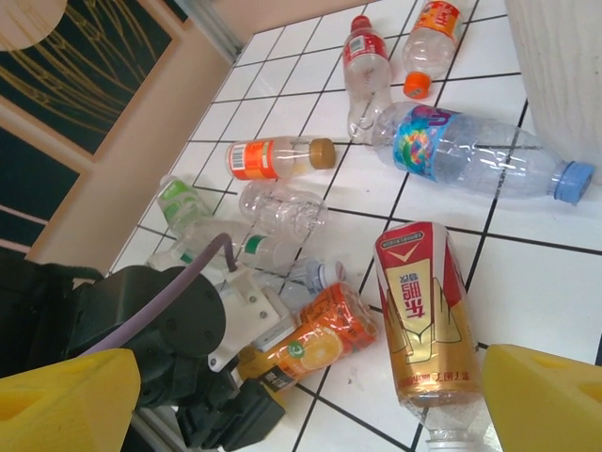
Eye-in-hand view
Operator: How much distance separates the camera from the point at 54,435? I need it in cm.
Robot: About 6.4 centimeters from the camera.
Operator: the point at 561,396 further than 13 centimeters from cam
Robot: Nope
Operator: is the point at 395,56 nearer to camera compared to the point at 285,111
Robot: Yep
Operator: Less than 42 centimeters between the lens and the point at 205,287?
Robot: Yep
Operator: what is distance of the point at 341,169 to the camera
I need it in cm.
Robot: It's 48.8 centimeters away.
